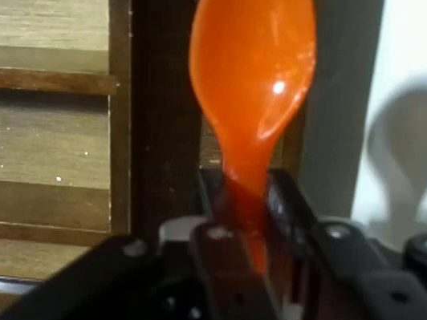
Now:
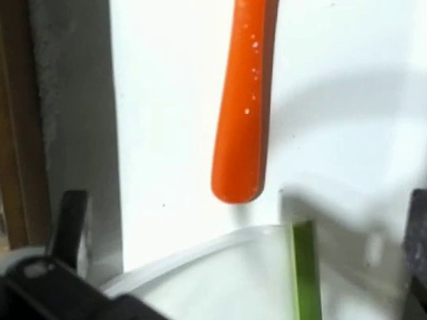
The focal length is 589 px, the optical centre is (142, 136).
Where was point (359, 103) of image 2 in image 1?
out of view
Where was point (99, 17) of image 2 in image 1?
[363, 71]
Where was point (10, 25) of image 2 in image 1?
hidden
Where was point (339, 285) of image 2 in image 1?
out of view
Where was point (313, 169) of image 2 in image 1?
out of view
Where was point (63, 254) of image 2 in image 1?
on the gripper
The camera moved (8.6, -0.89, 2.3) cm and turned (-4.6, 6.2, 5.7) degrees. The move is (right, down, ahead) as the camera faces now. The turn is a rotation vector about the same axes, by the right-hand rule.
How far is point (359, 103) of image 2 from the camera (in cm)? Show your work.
In image 1: out of view, so can't triangulate
Estimated depth ≈ 26.9 cm
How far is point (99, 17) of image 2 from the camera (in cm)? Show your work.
In image 1: (363, 71)
Lens distortion: small
With the camera's turn undone = (363, 71) rotated by (4.6, -6.2, -5.7) degrees = (286, 7)
Disparity in x = 286 - 99 = 187 px
Pixels from centre = 286 - 142 = 144 px
Depth = (focal length × move right - pixels from centre × move ahead) / disparity = (589 × 8.6 - 144 × 2.3) / 187 = (5065.4 - 331.2) / 187 = 4734.2 / 187 = 25.3 cm
